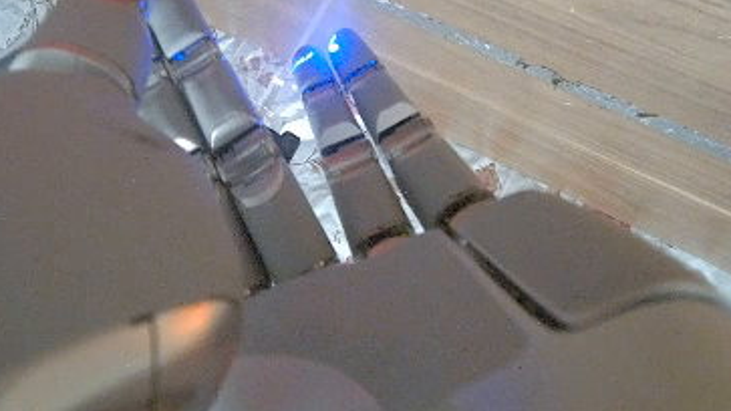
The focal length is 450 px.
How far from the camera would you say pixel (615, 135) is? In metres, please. Around 0.371 m.
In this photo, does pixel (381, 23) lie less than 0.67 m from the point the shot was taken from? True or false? true
